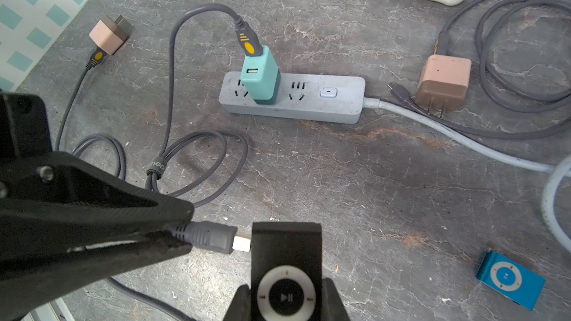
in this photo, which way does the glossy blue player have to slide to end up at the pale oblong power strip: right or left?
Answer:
Left
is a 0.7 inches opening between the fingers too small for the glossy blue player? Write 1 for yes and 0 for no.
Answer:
1
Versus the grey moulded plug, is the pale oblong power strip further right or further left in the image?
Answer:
Right
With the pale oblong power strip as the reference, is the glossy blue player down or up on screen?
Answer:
Down
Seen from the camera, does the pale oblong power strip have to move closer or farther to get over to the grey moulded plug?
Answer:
Closer
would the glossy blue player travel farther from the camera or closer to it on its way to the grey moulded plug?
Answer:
Closer
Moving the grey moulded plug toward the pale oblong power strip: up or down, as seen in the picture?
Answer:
Up
